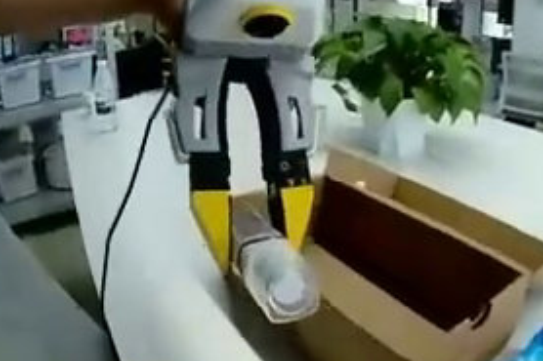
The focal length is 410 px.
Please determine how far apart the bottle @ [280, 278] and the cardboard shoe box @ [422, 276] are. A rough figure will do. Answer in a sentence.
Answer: The real-world distance between the bottle @ [280, 278] and the cardboard shoe box @ [422, 276] is approximately 0.27 m.
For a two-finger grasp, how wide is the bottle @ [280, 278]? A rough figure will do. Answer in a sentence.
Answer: From the image, the width of the bottle @ [280, 278] is estimated at 0.03 m.
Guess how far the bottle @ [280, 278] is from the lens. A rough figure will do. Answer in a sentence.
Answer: Along the camera's viewing axis, the bottle @ [280, 278] is 0.18 m out.
